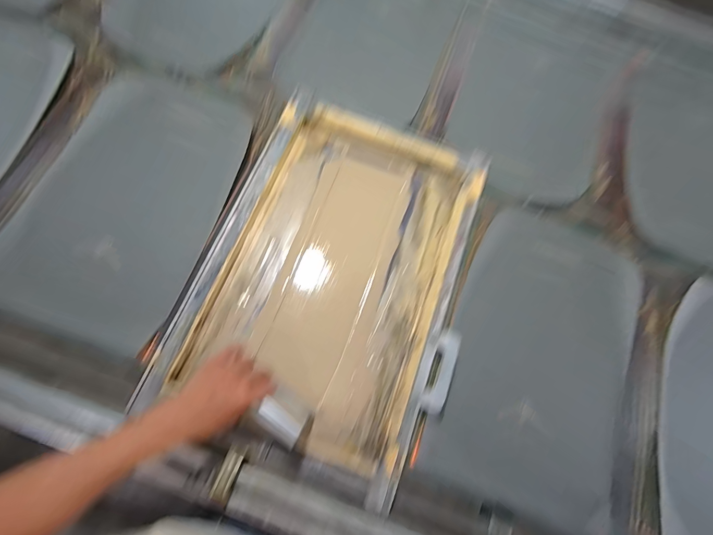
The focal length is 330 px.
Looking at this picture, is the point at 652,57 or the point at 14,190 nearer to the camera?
the point at 14,190

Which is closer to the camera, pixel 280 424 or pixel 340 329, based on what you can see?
pixel 280 424

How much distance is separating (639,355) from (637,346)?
17mm

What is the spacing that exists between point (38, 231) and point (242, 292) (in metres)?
0.391

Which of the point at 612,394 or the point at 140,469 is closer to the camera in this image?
the point at 140,469

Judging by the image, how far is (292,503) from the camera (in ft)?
1.606

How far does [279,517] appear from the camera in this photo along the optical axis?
480 mm

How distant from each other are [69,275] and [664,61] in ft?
4.775

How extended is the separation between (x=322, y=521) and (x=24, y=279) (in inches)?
26.31

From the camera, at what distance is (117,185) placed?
68.8cm

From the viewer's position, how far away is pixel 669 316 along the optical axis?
662 millimetres

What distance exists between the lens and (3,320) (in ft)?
2.022

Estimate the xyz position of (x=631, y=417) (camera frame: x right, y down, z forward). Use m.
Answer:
(0.480, 0.262, 0.592)

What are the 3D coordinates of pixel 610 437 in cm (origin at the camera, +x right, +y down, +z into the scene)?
(42.4, 28.4, 56.6)

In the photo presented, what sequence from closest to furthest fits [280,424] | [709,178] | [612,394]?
[280,424] → [612,394] → [709,178]

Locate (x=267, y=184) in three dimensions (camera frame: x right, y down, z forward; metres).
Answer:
(-0.173, -0.161, 0.645)

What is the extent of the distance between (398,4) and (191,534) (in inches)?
47.17

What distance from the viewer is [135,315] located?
0.789 m

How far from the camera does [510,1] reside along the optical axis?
0.867 metres

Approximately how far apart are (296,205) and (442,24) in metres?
0.657

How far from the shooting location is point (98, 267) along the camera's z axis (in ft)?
2.291

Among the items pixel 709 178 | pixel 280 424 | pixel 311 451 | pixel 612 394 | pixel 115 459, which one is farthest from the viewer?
pixel 709 178

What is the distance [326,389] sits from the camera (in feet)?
1.836
